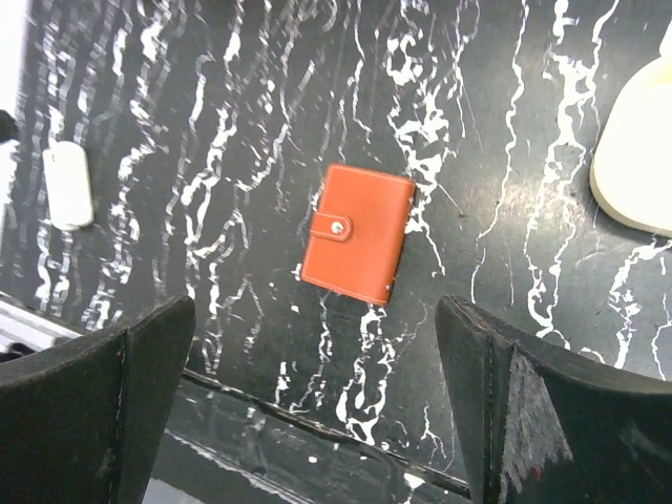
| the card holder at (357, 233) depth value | 34.1 centimetres |
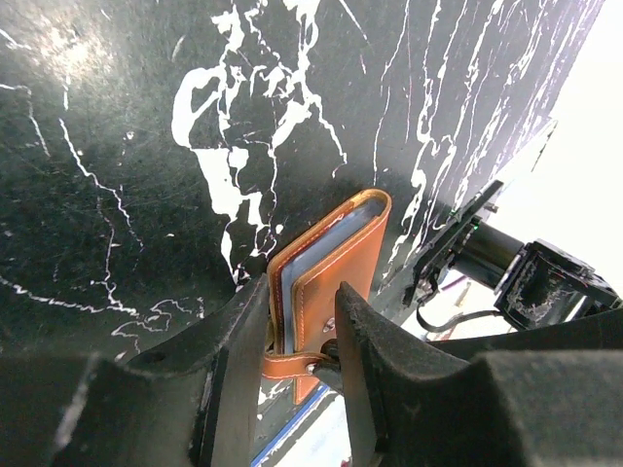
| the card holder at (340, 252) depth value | 16.9 centimetres |
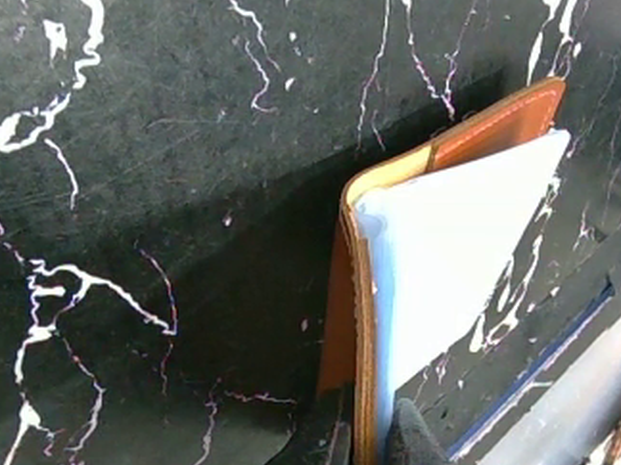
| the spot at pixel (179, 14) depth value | 11.9 centimetres |
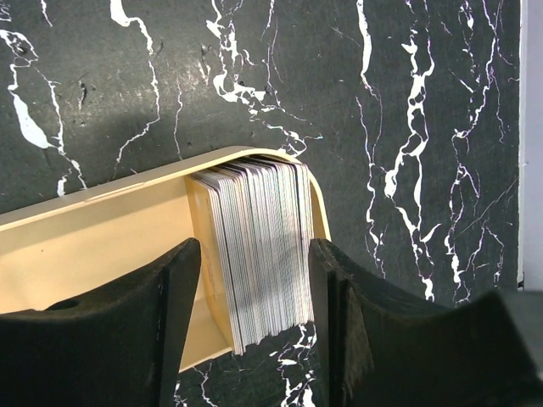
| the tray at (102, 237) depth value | 18.1 centimetres |
